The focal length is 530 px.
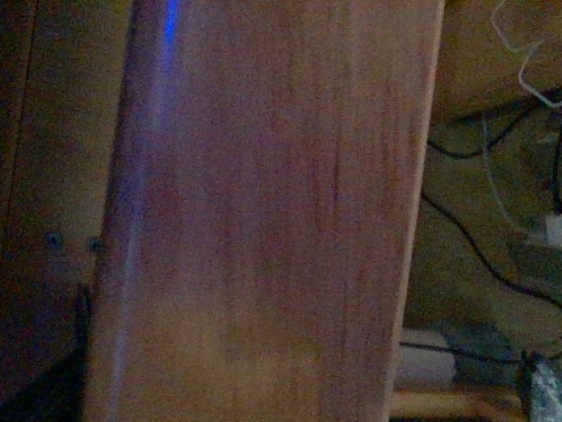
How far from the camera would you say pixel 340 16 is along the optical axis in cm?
7.6

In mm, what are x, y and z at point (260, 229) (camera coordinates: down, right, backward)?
(3, -3, -73)

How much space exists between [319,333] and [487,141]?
0.992 meters

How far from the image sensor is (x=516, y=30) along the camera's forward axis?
2.801 ft

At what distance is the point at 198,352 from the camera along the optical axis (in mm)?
70

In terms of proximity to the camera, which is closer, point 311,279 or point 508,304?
point 311,279

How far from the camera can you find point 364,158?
0.077 meters

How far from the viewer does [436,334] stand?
83.2cm

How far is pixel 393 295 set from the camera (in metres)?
0.078

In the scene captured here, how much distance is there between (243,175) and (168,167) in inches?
0.40

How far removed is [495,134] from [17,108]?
0.853 metres

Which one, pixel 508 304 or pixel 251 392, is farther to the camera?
pixel 508 304

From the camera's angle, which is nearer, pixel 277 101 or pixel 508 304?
pixel 277 101

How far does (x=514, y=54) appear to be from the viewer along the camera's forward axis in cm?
84.7

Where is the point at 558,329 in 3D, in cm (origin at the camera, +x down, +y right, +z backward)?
(17.6, 41.2, -77.7)

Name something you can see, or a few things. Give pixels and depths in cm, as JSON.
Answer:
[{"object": "wooden board", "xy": [263, 250], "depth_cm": 7.3}]

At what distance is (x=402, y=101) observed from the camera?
0.257ft
